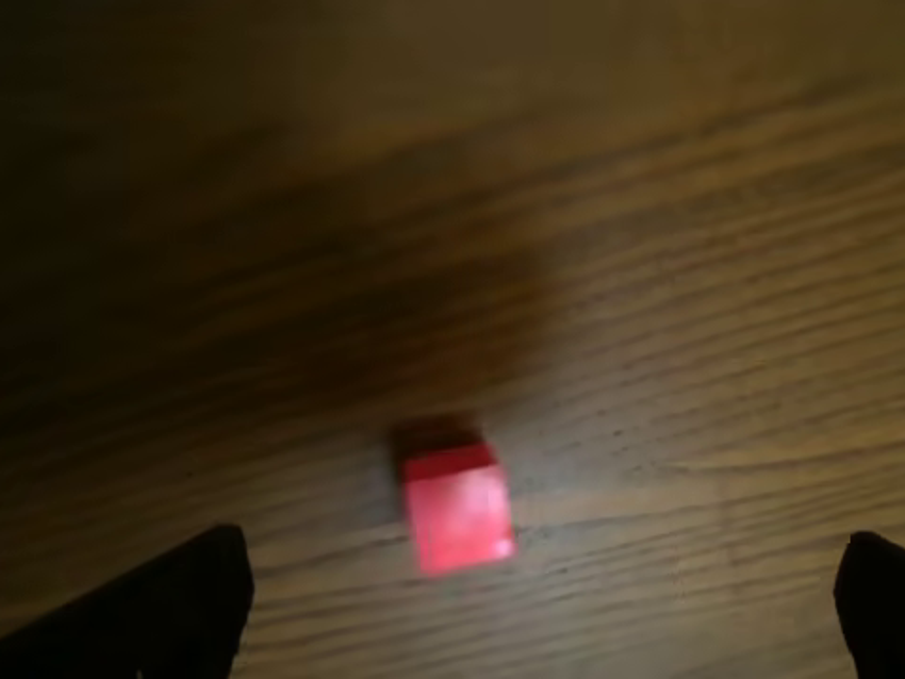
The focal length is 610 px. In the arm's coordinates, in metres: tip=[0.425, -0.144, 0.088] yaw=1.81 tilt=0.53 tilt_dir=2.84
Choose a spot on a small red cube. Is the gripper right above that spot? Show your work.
Small red cube: pixel (459, 502)
Going straight down, the gripper lands at: (477, 465)
Offset right in the picture ≈ -0.005 m
Offset up in the picture ≈ -0.010 m
Picture right, in the arm's axes = (cos(yaw), sin(yaw)) = (cos(1.81), sin(1.81)) = (-0.237, 0.972)
Picture up, in the arm's axes = (-sin(yaw), cos(yaw)) = (-0.972, -0.237)
Move = offset right × picture right + offset up × picture up = -0.005 × (-0.237, 0.972) + (-0.010) × (-0.972, -0.237) = (0.011, -0.002) m
Target = tip + move = (0.425, -0.144) + (0.011, -0.002) = (0.436, -0.146) m
Distance to move = √(0.011² + (-0.002)²) = 0.011 m
Lined up (within 0.02 m)? 0.011 < 0.02, so yes
